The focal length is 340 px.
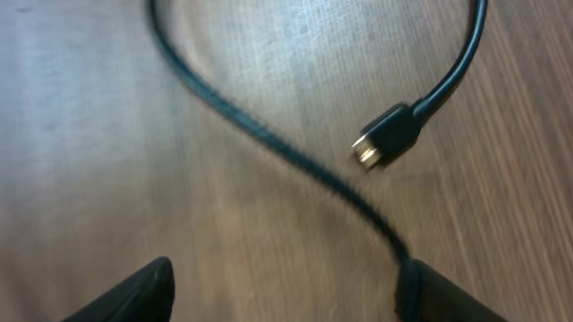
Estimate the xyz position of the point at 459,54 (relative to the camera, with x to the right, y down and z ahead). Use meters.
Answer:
(0.075, -0.046, 0.145)

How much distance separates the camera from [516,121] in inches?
5.57

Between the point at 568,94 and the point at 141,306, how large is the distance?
0.576 feet

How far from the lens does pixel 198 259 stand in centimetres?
14.2

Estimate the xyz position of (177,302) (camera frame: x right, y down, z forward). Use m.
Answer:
(-0.044, 0.057, 0.141)

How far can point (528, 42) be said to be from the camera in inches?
5.69

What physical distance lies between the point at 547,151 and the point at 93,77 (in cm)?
19.8

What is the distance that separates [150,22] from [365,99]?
102 mm

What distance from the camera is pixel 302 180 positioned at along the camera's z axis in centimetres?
14.3

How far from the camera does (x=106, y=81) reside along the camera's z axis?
15.1 centimetres

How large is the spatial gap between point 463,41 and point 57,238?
0.194 metres

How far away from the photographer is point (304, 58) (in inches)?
5.83

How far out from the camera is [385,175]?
14.2 cm

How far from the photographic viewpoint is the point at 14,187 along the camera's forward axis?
0.149 meters

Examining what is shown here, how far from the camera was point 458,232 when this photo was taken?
138mm

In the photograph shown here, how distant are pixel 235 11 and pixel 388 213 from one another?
0.363 ft

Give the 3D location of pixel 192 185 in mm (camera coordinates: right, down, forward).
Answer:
(-39, 10, 145)
